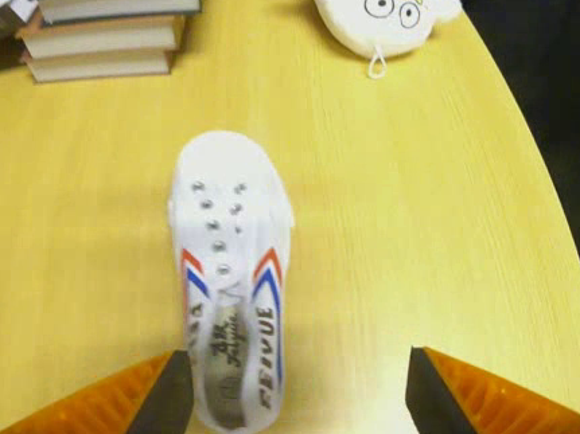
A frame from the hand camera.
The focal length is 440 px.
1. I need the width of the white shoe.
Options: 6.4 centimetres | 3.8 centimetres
6.4 centimetres
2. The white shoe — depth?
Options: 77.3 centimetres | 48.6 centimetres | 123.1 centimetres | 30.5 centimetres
30.5 centimetres
